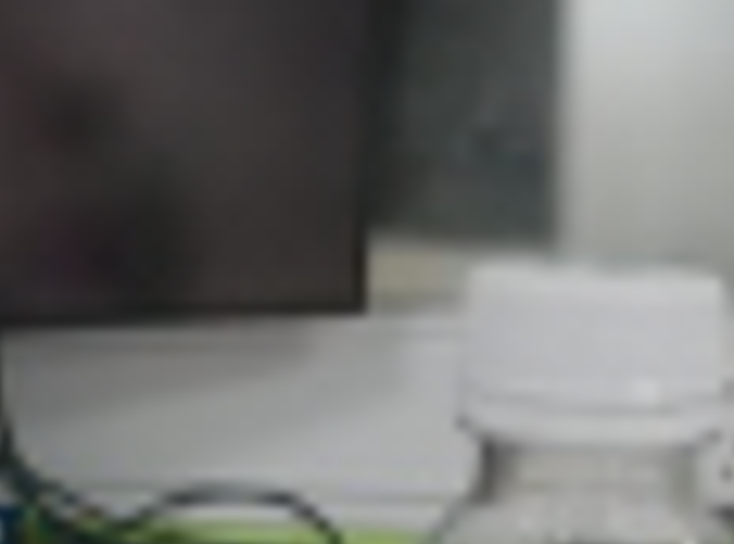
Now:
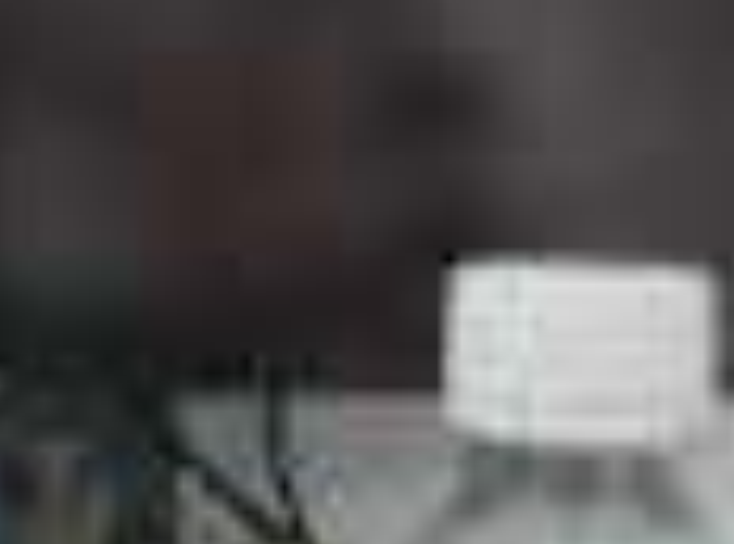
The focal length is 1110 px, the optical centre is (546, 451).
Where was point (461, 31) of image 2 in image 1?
[117, 60]
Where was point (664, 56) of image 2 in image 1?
[261, 71]
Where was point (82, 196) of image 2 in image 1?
out of view
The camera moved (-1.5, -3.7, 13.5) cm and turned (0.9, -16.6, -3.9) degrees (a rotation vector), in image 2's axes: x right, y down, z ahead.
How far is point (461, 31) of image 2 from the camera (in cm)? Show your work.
In image 1: (117, 60)
Lens distortion: too large to triangulate
Depth ≈ 32.6 cm
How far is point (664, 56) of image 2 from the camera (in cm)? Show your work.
In image 1: (261, 71)
Lens distortion: too large to triangulate
Depth ≈ 33.2 cm
